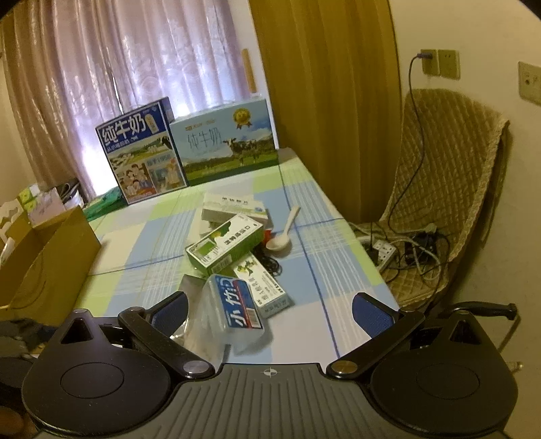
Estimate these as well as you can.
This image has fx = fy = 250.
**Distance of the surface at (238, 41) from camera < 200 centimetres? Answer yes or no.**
yes

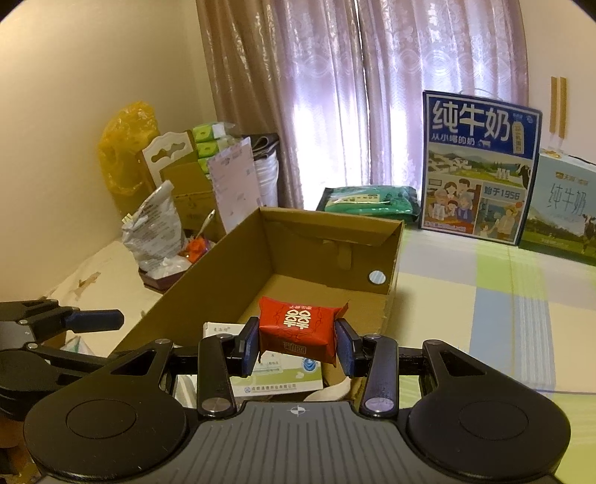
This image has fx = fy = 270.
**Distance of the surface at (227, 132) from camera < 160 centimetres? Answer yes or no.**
yes

